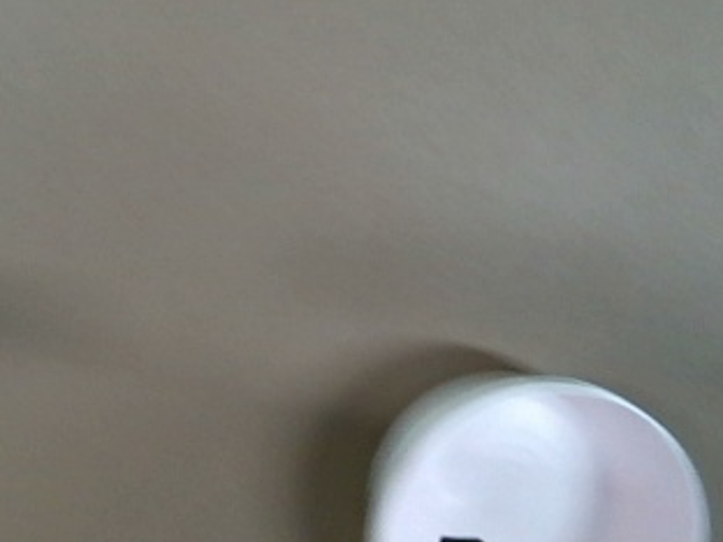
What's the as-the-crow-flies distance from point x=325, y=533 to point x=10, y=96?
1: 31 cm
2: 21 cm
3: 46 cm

2

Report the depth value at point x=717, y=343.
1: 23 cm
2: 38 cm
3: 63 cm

2

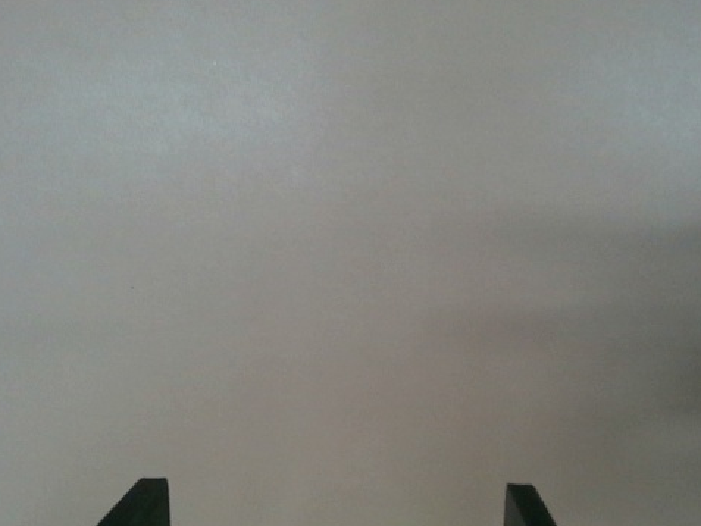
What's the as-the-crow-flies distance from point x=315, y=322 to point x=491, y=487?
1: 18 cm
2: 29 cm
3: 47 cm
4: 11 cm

2

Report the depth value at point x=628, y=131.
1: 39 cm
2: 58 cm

2

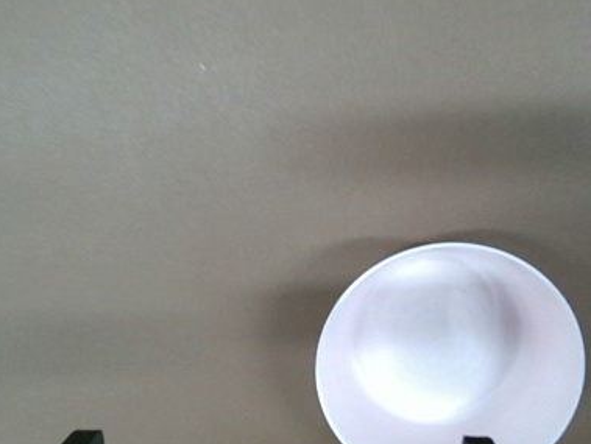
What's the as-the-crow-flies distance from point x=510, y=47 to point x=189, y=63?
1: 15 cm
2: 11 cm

1

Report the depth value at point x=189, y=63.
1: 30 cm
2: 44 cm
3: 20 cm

1

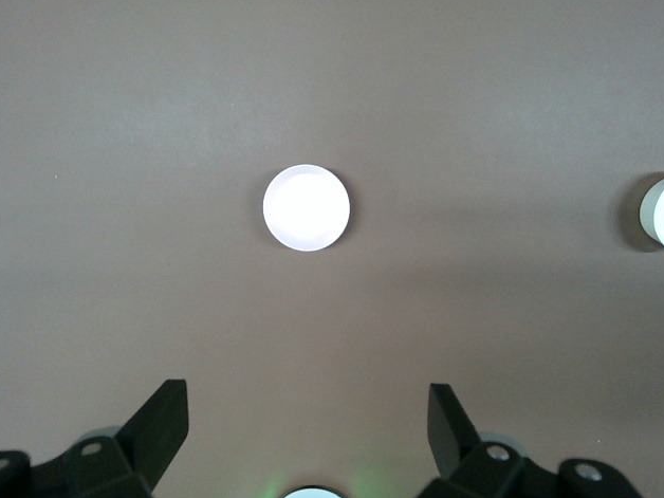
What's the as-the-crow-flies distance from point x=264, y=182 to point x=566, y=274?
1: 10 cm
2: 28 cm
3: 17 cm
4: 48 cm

4

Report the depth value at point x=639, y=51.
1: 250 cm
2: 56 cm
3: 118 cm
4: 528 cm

2

